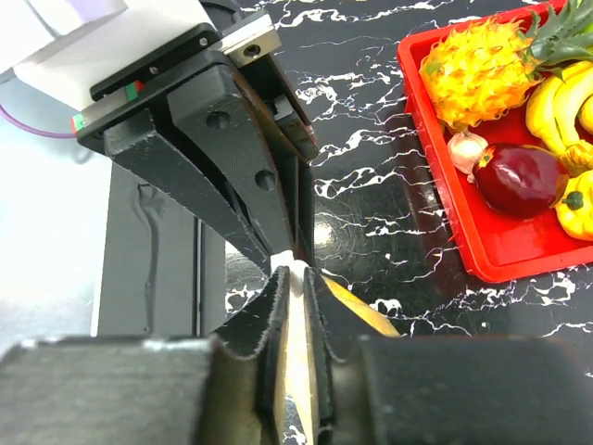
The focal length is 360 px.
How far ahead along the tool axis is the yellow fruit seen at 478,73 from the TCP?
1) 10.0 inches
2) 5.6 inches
1
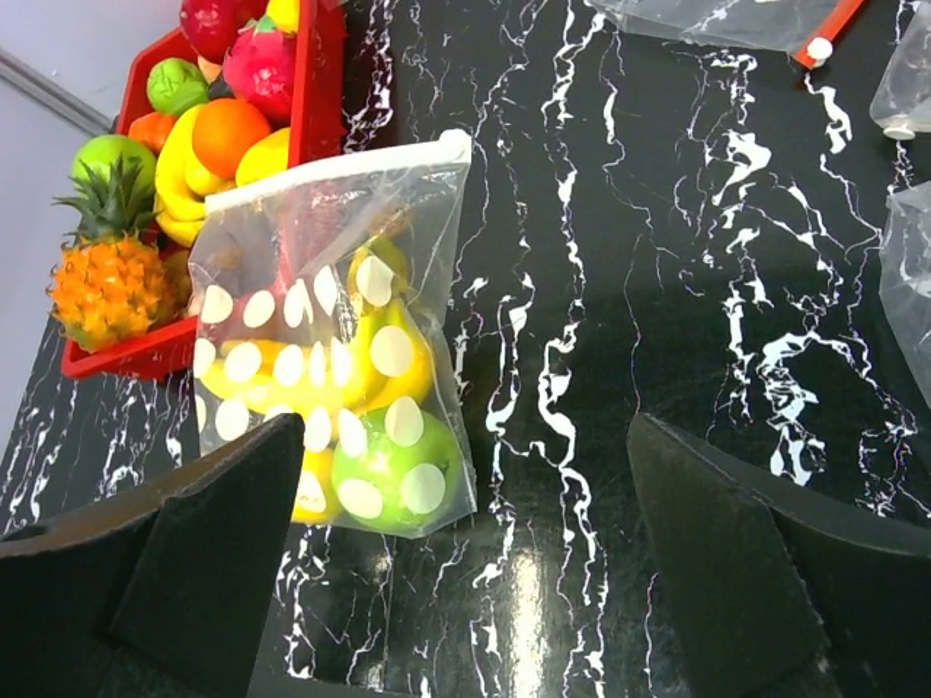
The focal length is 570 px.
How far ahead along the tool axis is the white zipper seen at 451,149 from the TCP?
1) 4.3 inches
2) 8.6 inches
2
